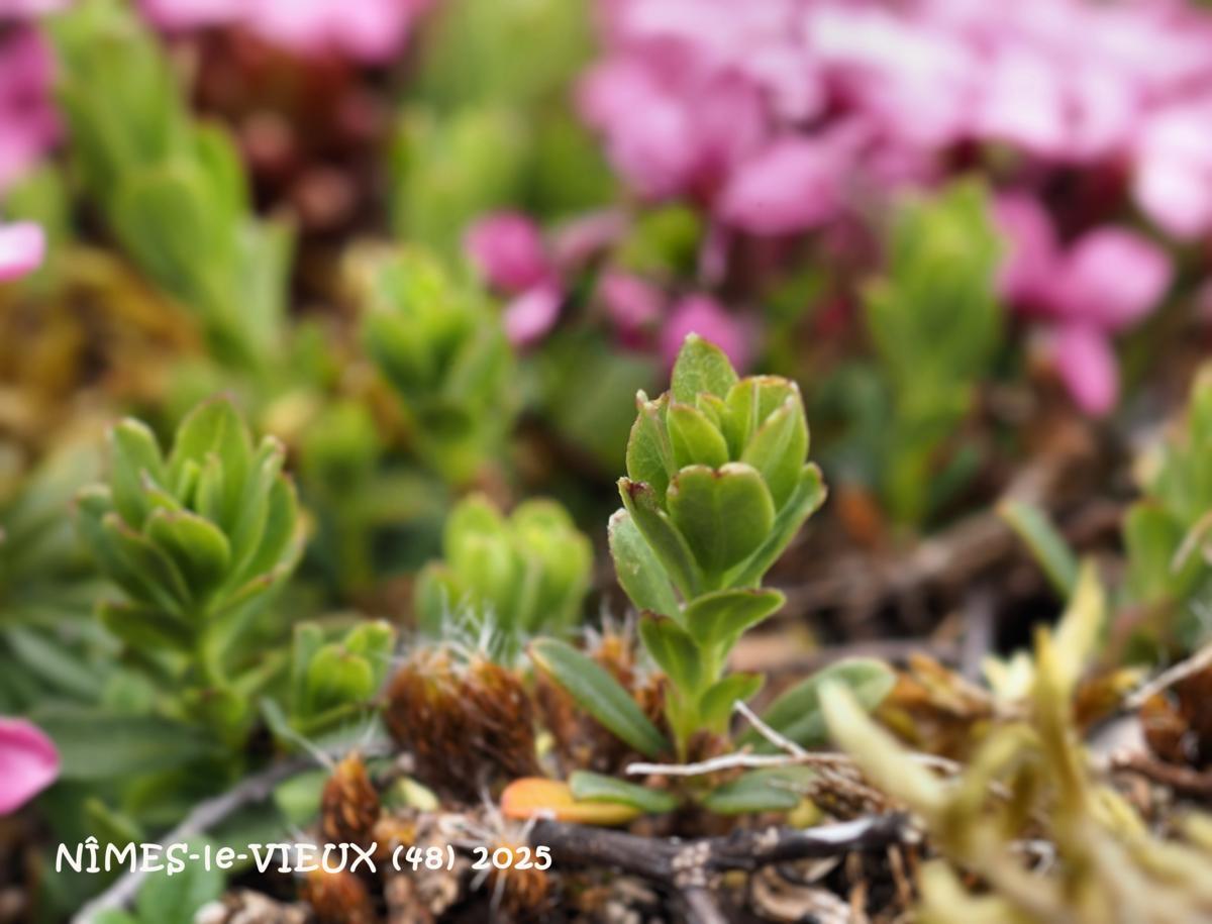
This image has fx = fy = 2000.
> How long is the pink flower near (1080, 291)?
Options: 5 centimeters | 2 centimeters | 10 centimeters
2 centimeters
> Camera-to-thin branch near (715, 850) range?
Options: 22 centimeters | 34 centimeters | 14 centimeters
14 centimeters
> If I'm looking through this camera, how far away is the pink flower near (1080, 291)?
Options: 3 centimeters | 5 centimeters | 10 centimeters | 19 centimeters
19 centimeters
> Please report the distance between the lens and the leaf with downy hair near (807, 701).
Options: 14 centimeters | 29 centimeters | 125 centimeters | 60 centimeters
14 centimeters
